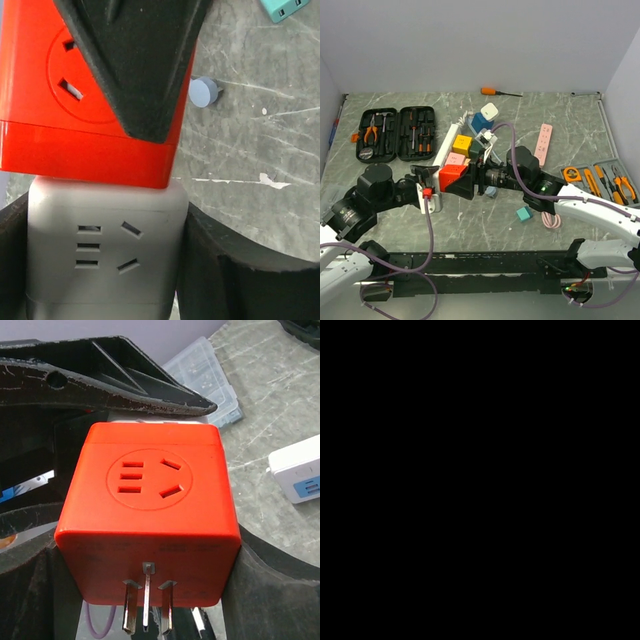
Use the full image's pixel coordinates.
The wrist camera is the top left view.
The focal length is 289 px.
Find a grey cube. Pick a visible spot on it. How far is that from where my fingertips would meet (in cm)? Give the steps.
Where the fingertips would meet: pixel (108, 195), depth: about 14.9 cm
Grey cube: pixel (105, 260), depth: about 10.3 cm
Forward = object depth - fingertip depth = 10.3 - 14.9 = -4.6 cm
Right of the fingertips: about 0.1 cm
Down from the fingertips: about 1.8 cm
Straight-line distance = sqrt(forward^2 + right^2 + down^2) = sqrt((-4.6)^2 + 0.1^2 + 1.8^2) = 4.9 cm
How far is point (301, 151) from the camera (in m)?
0.303
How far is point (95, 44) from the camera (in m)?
0.075
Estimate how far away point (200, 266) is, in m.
0.088
